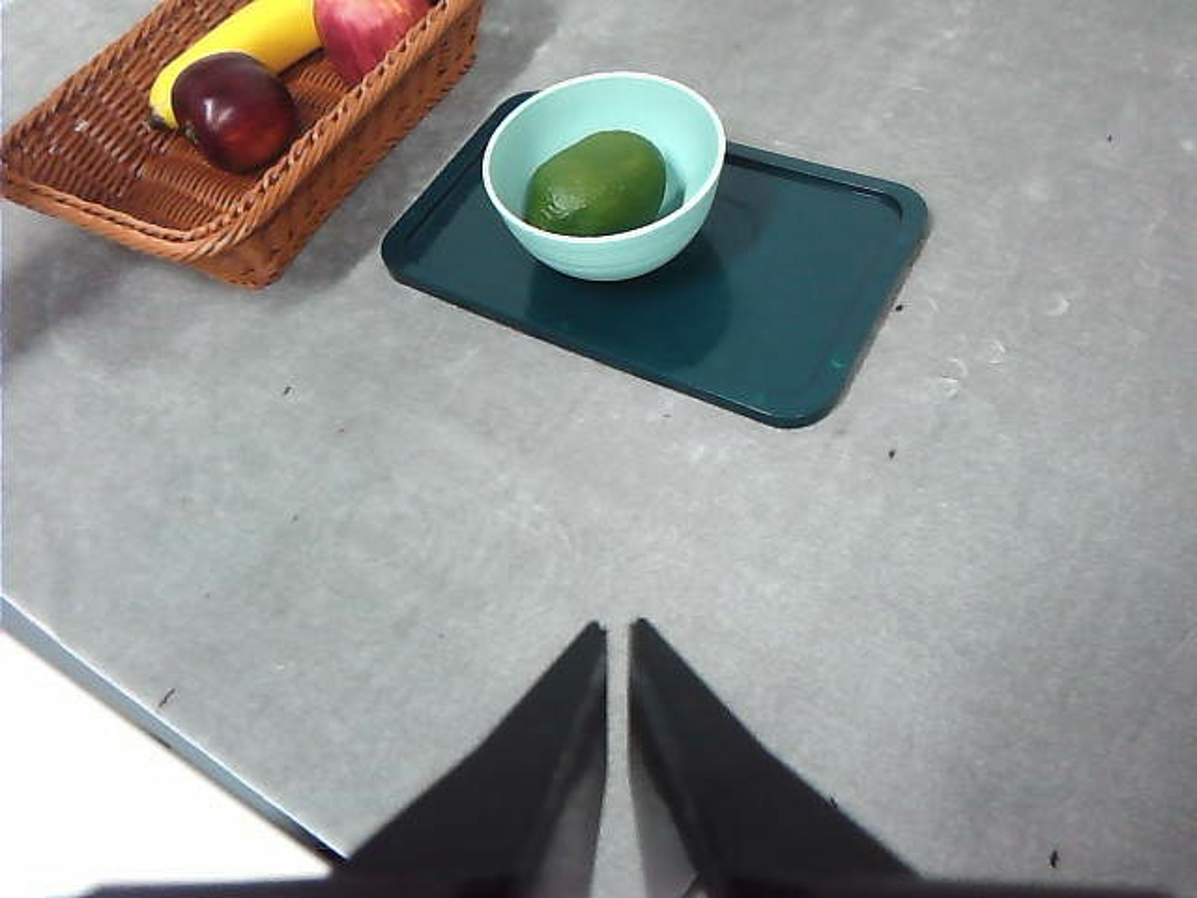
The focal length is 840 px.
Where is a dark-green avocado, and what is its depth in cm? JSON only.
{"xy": [599, 182], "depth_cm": 41.1}
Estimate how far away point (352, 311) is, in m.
0.460
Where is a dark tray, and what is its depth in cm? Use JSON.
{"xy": [786, 283], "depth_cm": 43.0}
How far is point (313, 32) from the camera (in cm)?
53.5
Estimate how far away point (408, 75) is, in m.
0.497
